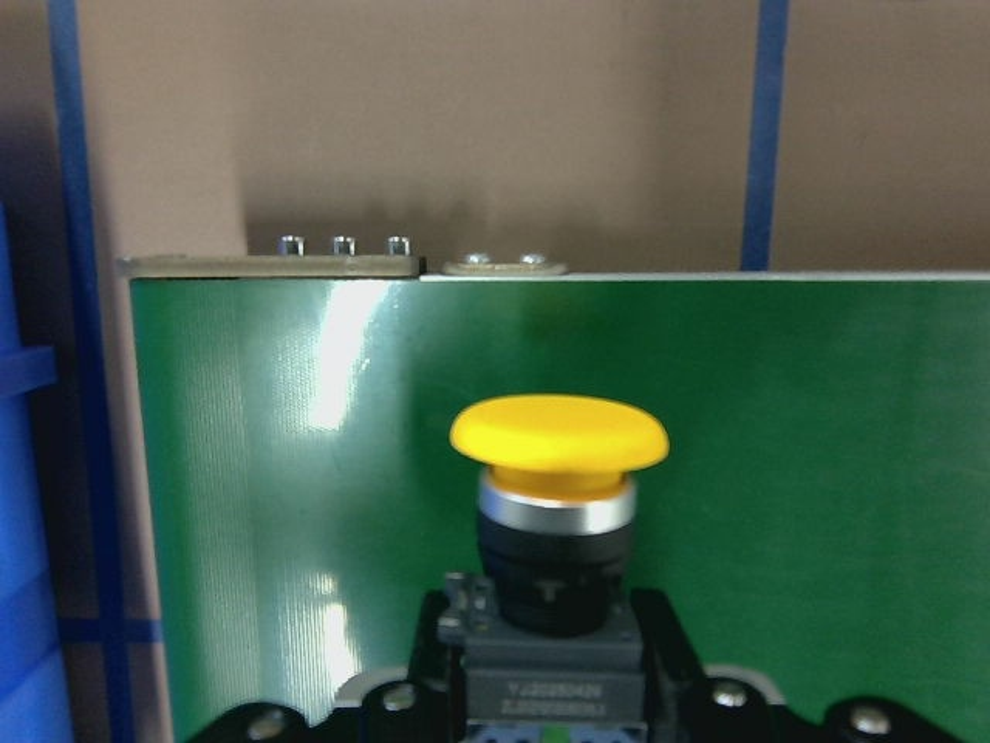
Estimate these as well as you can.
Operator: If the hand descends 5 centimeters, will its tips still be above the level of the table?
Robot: yes
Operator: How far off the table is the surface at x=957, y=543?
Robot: It's 6.8 centimeters up.
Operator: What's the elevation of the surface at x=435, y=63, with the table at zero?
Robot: Its height is 0.0 centimeters.
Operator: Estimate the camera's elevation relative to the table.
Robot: The camera is at 25.9 centimeters.
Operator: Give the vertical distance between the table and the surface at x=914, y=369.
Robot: It's 6.7 centimeters up.
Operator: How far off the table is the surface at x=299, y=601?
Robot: It's 6.8 centimeters up.
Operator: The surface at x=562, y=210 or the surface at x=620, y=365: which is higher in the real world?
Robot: It's the surface at x=620, y=365.
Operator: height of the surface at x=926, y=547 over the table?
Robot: Its height is 6.8 centimeters.
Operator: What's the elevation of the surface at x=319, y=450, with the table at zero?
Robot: Its height is 6.8 centimeters.
